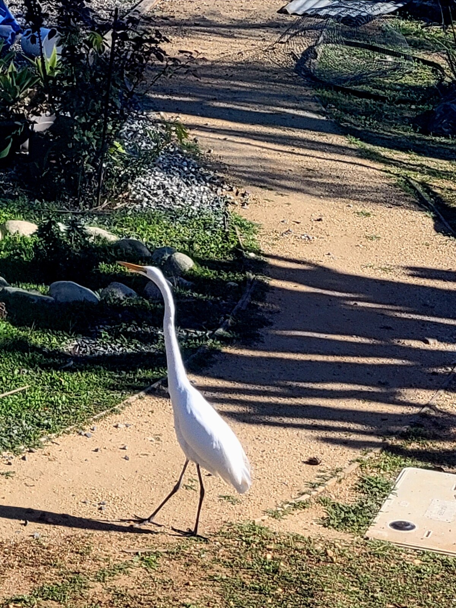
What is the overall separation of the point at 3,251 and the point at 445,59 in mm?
10369

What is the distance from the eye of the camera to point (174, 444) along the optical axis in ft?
19.2

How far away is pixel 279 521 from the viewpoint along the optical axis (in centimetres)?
508

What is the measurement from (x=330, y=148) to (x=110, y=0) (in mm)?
8114

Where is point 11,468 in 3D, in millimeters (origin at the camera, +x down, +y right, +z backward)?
(918, -1206, -5352)

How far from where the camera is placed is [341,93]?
14445 mm

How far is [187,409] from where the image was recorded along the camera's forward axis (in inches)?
189

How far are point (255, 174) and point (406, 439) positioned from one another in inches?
213

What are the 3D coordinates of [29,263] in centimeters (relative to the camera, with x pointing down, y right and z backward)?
(-34, -166, -803)

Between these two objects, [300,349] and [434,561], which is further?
[300,349]

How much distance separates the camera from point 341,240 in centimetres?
950

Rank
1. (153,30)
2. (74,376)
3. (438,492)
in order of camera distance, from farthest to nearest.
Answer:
(153,30) > (74,376) > (438,492)

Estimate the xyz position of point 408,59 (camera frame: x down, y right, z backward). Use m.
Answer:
(-4.19, 3.08, -16.42)

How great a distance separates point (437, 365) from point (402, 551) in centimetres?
269

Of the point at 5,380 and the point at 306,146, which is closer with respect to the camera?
the point at 5,380

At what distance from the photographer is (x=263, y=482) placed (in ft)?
18.1

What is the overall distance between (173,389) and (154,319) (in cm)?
256

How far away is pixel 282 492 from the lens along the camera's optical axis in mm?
5445

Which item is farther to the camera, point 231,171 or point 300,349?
point 231,171

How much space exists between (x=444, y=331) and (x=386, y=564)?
3537mm

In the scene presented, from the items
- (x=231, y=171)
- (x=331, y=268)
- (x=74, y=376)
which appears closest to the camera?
(x=74, y=376)

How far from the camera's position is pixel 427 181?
11484 mm

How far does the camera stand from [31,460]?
545cm
